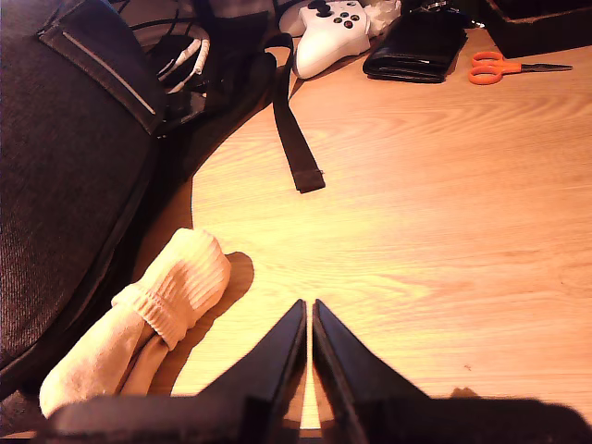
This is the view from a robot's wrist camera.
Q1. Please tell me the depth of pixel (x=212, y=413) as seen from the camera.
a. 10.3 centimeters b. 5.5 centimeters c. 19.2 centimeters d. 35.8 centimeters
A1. b. 5.5 centimeters

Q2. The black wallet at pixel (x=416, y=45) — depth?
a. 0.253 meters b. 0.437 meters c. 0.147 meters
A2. b. 0.437 meters

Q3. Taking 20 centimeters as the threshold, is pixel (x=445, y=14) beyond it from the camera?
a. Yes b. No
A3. a. Yes

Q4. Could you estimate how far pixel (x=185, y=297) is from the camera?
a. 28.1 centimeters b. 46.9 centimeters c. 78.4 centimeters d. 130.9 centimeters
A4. a. 28.1 centimeters

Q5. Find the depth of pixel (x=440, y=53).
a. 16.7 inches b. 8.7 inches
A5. a. 16.7 inches

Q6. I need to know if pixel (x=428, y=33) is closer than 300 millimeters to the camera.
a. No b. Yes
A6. a. No

